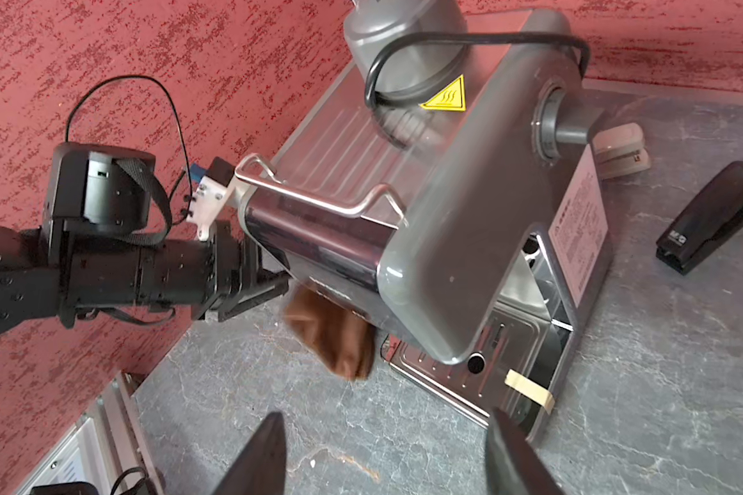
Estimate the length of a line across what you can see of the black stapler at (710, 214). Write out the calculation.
Physical span ≈ 4.9 cm
Edge pixels: (693, 197), (731, 235)
Apparent span = √((731 − 693)² + (235 − 197)²) = 54 px
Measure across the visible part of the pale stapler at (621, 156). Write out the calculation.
Physical span ≈ 5.4 cm
Edge pixels: (614, 127), (626, 176)
Apparent span = √((626 − 614)² + (176 − 127)²) = 50 px
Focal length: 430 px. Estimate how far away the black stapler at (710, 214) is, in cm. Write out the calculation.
Distance = focal length × physical span ÷ apparent span = 430 × 4.9 ÷ 54 = 39.0 cm
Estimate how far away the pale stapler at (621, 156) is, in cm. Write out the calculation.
Distance = focal length × physical span ÷ apparent span = 430 × 5.4 ÷ 50 = 46.4 cm
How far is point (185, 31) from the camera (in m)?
0.640
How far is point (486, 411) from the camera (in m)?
0.373
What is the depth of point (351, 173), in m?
0.259
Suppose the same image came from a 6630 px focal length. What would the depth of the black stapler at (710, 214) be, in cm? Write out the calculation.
Distance = focal length × physical span ÷ apparent span = 6630 × 4.9 ÷ 54 = 601.6 cm
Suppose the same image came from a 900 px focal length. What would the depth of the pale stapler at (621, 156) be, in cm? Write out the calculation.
Distance = focal length × physical span ÷ apparent span = 900 × 5.4 ÷ 50 = 97.2 cm
